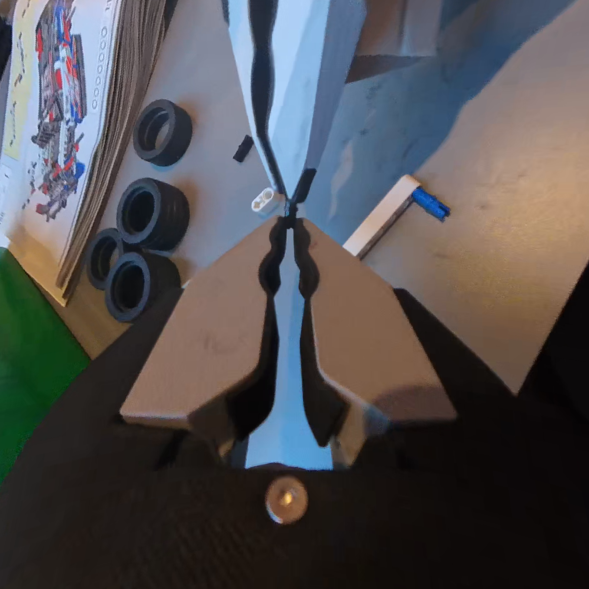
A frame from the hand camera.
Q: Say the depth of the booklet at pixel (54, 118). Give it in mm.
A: 275 mm.
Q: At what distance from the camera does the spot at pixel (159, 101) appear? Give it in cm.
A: 21.6 cm.
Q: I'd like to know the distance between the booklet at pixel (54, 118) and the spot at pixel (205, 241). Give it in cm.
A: 19.9 cm.
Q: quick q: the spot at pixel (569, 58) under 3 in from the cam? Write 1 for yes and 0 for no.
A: 0
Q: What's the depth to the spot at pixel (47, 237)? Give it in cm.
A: 27.4 cm.
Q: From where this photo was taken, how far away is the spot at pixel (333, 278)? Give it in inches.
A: 3.9 in.
